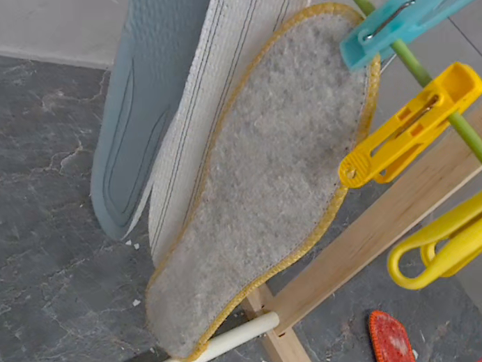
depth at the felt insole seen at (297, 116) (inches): 8
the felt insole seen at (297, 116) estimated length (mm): 204
